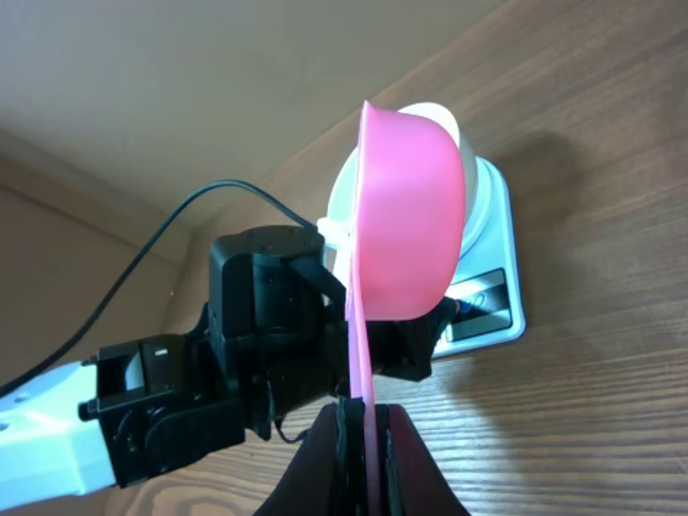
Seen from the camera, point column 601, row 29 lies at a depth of 462 mm.
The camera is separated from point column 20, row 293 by 886 mm.
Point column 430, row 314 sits 389 mm from the camera.
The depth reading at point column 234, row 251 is 274 mm.
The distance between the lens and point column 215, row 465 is 650 mm.
